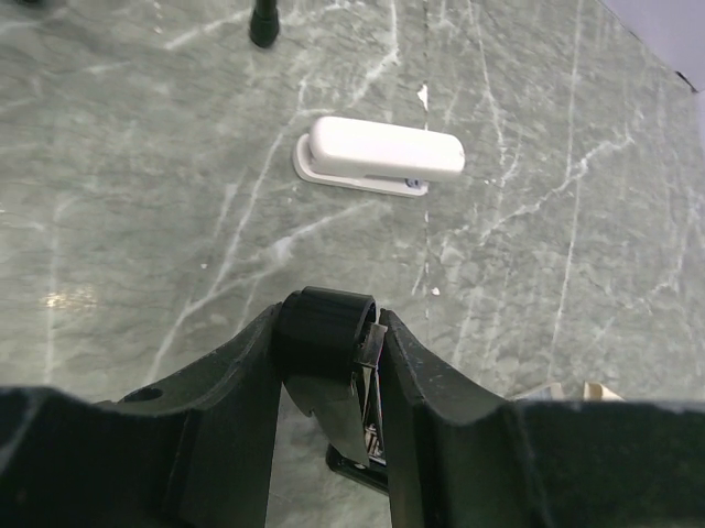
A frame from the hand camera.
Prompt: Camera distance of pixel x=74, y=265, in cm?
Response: Looks like 19.7 cm.

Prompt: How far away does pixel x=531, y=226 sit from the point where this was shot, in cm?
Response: I'd say 39.5 cm.

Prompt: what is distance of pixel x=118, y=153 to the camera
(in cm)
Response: 21.7 cm or so.

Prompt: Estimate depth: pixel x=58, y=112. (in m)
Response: Around 0.206 m.

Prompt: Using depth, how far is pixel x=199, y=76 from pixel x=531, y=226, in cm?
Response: roughly 30.2 cm

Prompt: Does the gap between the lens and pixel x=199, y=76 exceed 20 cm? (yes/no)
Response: yes

